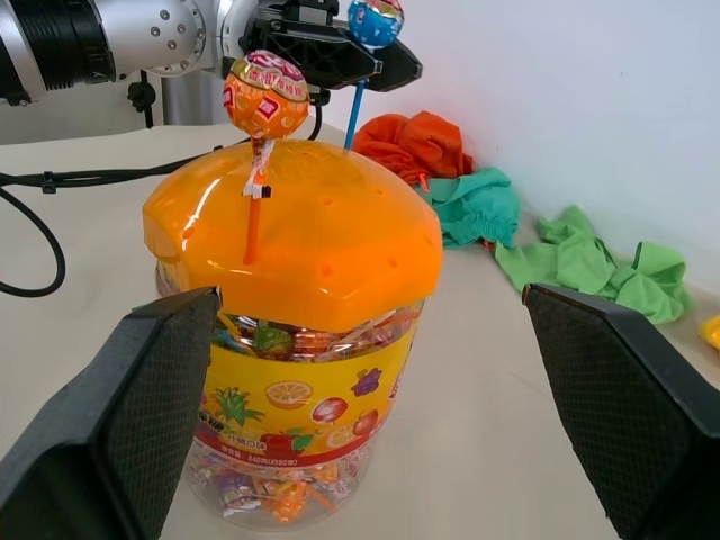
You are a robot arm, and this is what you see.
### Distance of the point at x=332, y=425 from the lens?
It's about 0.222 m away.

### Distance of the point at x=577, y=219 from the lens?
It's about 0.700 m away.

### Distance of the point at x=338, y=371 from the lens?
It's about 0.198 m away.

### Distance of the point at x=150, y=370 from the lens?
It's about 0.066 m away.

